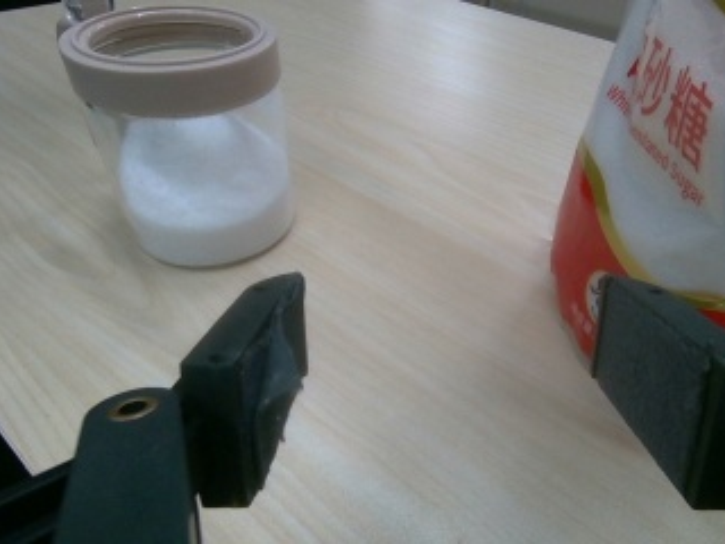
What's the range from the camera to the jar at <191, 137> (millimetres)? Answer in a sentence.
The distance between the lens and the jar at <191, 137> is 192 mm.
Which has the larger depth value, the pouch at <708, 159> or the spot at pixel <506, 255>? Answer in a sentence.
Out of the pouch at <708, 159> and the spot at pixel <506, 255>, the one further from the camera is the spot at pixel <506, 255>.
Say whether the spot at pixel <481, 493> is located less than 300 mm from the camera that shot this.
Yes
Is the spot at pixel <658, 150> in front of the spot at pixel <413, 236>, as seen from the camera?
Yes
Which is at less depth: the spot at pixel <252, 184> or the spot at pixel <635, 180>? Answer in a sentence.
Of the spot at pixel <252, 184> and the spot at pixel <635, 180>, the lower depth value goes to the spot at pixel <635, 180>.
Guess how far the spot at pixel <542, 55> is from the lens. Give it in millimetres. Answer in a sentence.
Looking through the camera, the spot at pixel <542, 55> is about 438 mm away.
